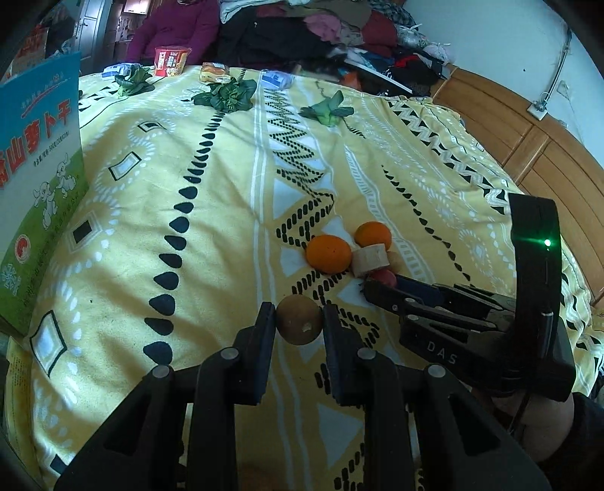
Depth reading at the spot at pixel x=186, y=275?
0.144 m, roughly.
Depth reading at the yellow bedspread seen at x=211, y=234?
0.174 m, roughly.
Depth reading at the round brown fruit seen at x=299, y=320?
0.103 m, roughly.
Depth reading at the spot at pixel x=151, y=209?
0.161 m, roughly.
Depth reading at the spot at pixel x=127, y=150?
0.193 m, roughly.
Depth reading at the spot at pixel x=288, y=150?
0.318 m, roughly.
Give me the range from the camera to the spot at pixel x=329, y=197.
It's 0.238 m away.
